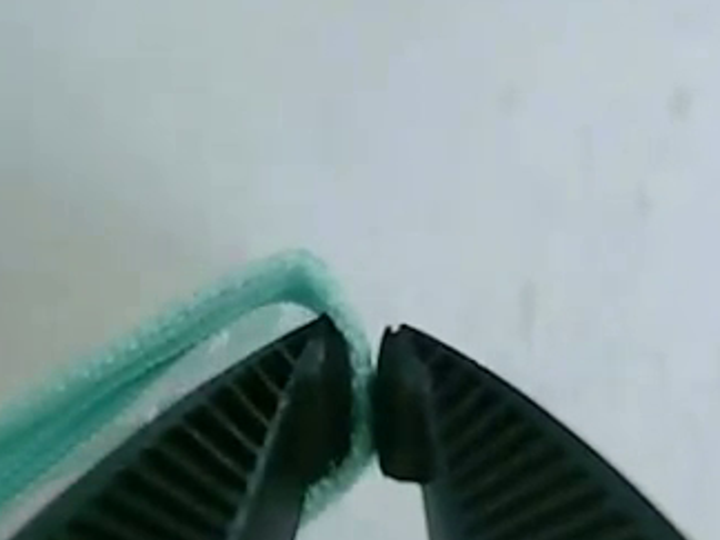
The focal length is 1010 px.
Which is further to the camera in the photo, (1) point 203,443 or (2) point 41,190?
(2) point 41,190

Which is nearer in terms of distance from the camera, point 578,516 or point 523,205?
point 578,516

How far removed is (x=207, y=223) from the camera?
342 mm

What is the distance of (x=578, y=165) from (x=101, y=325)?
0.550ft

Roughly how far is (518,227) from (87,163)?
0.150 meters

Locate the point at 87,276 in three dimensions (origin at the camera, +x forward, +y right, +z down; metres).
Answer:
(0.341, -0.091, 0.002)

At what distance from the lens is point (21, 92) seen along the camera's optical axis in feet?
1.175

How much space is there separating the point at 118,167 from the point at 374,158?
3.49 inches

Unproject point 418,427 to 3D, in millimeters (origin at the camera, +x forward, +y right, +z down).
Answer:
(120, 7, 18)

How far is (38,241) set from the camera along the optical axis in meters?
0.345

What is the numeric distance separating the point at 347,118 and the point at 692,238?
0.122 m

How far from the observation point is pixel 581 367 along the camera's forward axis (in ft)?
1.060

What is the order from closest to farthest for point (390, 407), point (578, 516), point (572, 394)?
point (578, 516) → point (390, 407) → point (572, 394)

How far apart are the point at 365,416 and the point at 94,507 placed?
49mm

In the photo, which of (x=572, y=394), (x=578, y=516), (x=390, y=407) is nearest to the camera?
(x=578, y=516)

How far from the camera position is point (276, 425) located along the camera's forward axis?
0.382 feet

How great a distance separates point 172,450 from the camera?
0.358 ft

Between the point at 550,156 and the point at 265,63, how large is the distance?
10.5cm

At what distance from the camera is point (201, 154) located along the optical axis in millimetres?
348

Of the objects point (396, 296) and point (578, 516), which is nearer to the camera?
point (578, 516)

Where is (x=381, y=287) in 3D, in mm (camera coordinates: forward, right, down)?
(333, 7, 6)

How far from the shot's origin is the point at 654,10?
1.136ft

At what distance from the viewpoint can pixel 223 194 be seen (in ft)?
1.129
